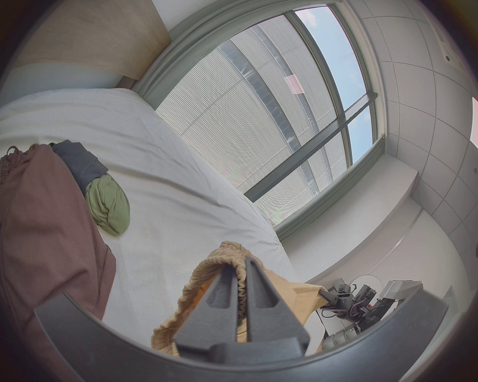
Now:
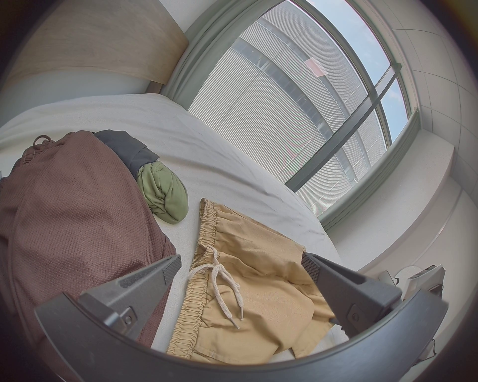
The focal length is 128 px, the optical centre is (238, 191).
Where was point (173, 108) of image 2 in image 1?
[140, 108]
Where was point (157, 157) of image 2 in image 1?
[106, 169]
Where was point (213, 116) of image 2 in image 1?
[181, 120]
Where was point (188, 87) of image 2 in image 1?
[160, 87]
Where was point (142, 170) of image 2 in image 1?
[90, 185]
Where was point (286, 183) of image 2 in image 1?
[247, 192]
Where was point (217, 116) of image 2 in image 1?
[185, 120]
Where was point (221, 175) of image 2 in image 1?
[172, 186]
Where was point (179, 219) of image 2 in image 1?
[120, 232]
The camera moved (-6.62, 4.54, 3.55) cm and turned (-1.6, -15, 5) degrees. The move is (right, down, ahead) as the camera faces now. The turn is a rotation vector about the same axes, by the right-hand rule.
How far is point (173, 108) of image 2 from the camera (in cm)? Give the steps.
Same point in image 1: (140, 108)
Lens distortion: too large to triangulate
Estimated depth ≈ 70.1 cm
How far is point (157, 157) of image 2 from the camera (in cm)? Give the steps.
Same point in image 1: (106, 169)
Lens distortion: too large to triangulate
Estimated depth ≈ 25.8 cm
